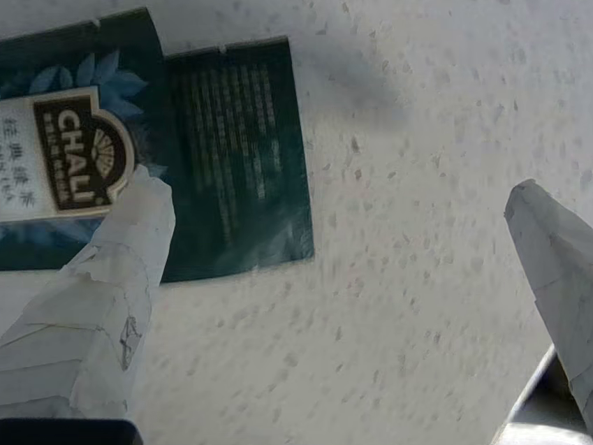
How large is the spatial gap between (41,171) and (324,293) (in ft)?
0.323

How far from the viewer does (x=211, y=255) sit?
146mm

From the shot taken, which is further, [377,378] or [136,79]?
[377,378]

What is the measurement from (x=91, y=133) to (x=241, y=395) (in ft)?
0.342

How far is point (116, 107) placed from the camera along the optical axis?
13.3 centimetres

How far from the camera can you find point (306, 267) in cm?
15.5

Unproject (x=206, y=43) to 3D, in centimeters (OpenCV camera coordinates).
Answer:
(-2.8, -5.5, 14.0)

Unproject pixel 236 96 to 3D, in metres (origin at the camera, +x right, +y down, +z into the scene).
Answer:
(-0.018, -0.038, 0.137)

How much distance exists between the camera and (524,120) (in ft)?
0.460

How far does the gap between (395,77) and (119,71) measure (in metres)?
0.082

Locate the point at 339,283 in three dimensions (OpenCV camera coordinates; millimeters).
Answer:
(15, 21, 155)

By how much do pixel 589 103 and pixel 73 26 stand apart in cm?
15.7

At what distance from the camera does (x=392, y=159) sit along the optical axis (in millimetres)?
145

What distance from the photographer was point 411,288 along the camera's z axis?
0.507 ft

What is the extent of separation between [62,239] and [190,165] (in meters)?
0.049

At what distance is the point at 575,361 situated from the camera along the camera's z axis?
3.45 inches

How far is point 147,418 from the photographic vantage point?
172 mm

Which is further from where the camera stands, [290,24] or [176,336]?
[176,336]

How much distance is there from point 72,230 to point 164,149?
41mm

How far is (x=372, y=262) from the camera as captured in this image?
0.153 metres
